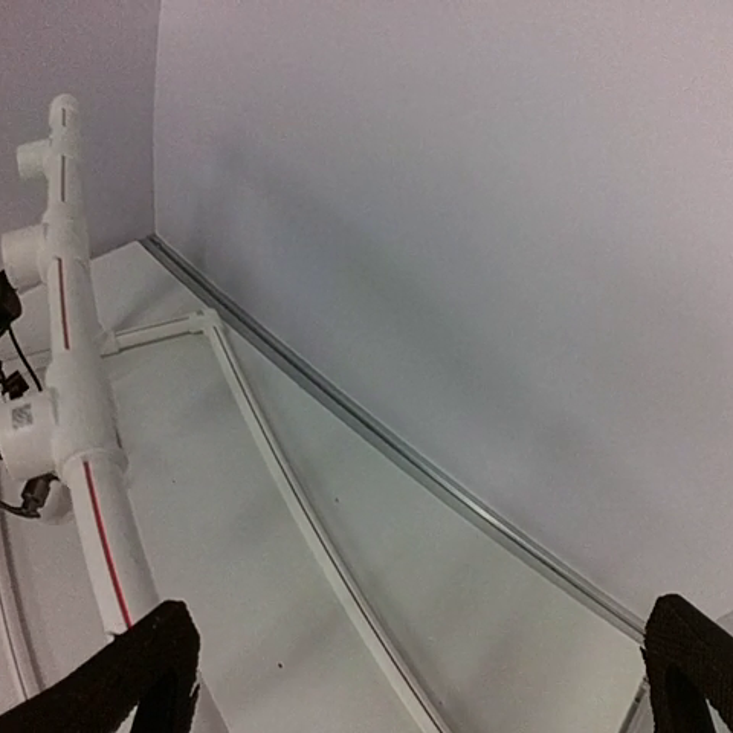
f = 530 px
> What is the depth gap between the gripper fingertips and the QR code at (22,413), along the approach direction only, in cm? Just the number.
9.9
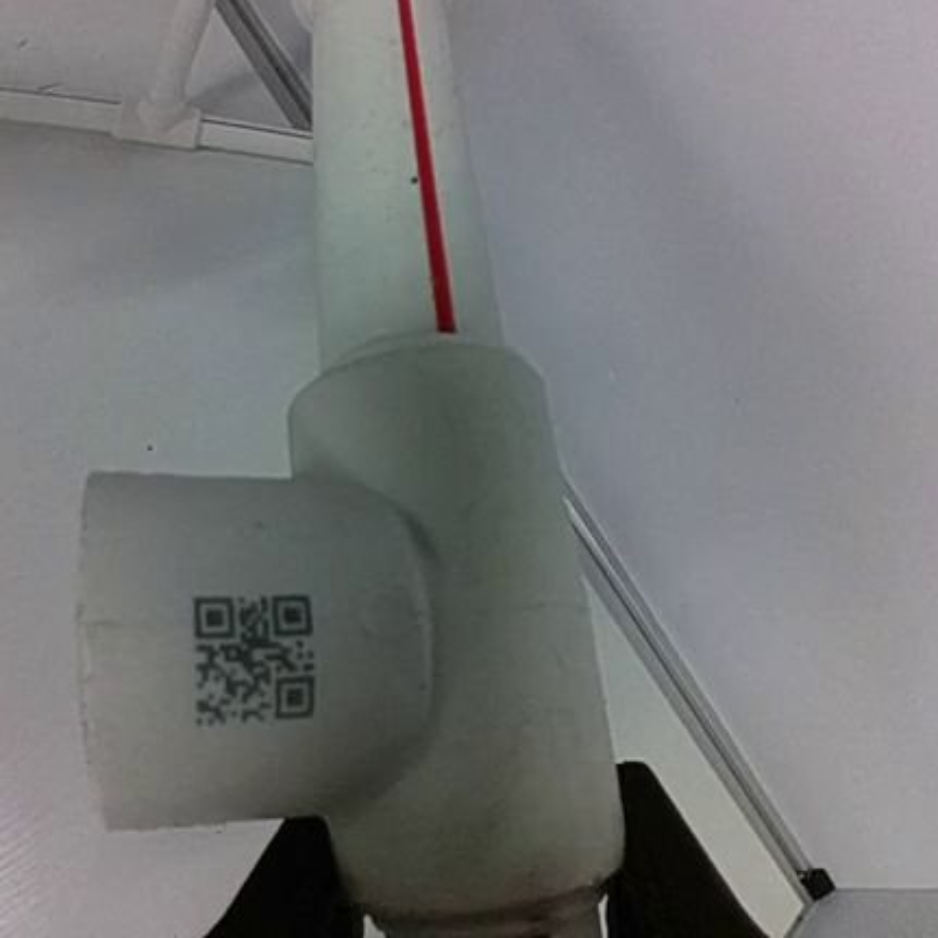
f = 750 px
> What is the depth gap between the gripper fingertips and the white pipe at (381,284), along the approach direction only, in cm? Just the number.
2.6
